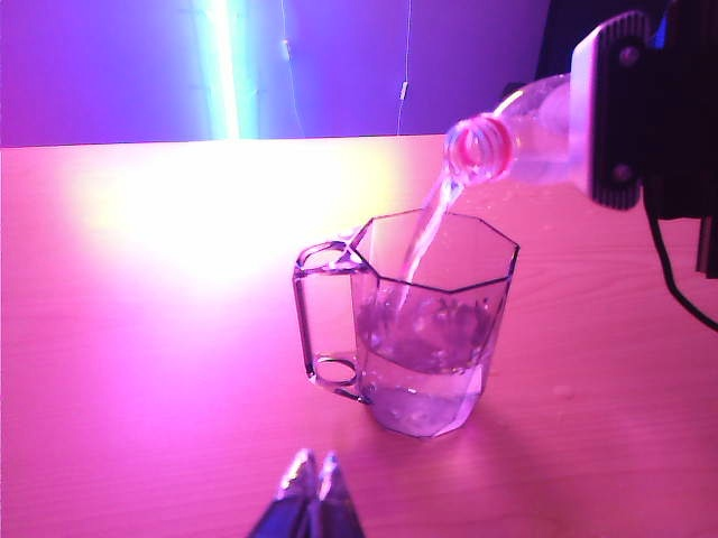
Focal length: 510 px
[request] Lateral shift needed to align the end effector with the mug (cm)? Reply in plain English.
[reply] My estimate is 2.4 cm to the right.
